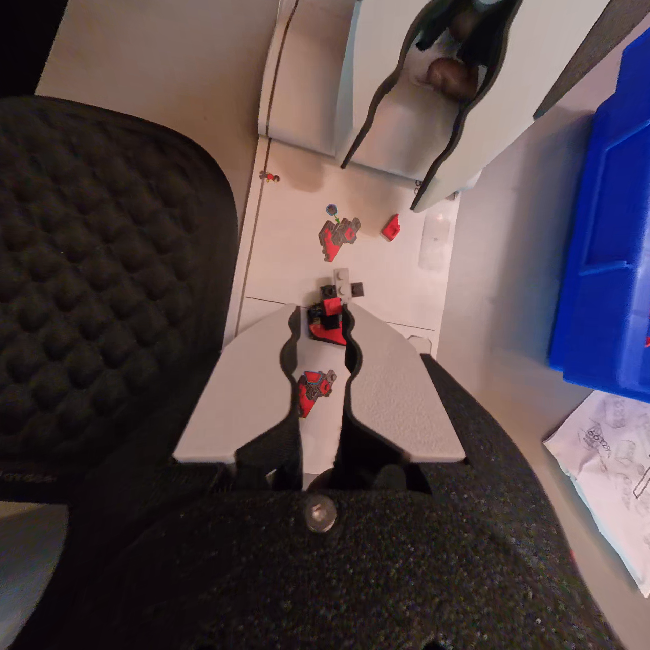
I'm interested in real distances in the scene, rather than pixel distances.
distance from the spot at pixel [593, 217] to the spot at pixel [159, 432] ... 232mm
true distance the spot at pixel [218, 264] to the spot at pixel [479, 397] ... 176mm
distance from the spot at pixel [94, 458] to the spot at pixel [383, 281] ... 169mm
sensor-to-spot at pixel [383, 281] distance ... 165mm
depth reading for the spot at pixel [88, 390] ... 122mm
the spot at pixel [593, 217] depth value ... 156mm
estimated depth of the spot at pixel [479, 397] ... 176mm
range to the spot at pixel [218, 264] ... 137mm
